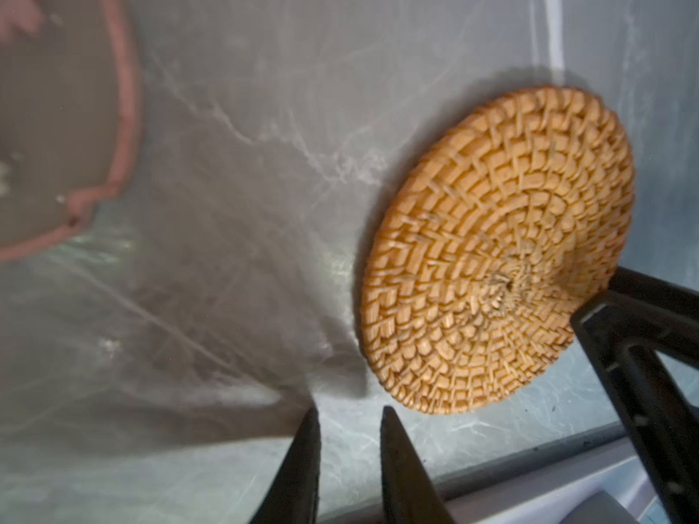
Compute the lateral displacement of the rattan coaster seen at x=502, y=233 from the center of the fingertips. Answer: Maybe 5 centimetres right.
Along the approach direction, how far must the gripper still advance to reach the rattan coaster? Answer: 2 centimetres.
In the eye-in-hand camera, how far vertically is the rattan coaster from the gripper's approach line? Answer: Target offset 5 centimetres up.
